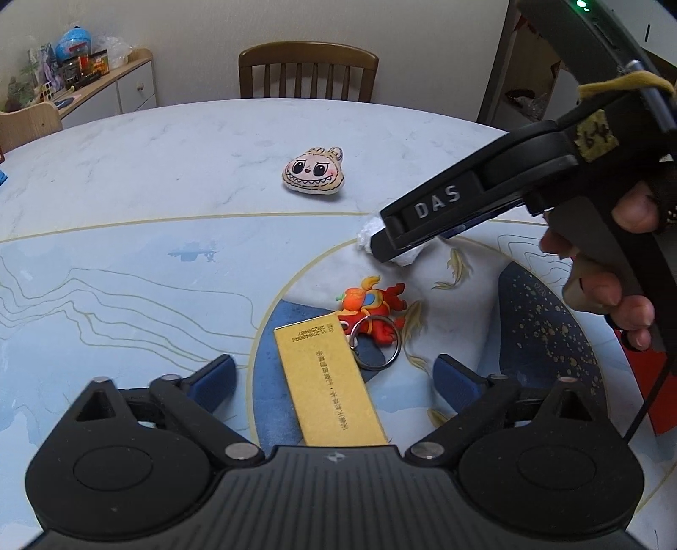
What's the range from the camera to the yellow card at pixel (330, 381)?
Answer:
12.7 cm.
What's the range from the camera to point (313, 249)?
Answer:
22.5 cm.
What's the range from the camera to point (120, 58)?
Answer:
64.6 cm.
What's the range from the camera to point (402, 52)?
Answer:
92.0 cm.
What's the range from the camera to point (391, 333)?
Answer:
17.4 cm.
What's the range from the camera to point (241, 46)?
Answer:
82.7 cm.
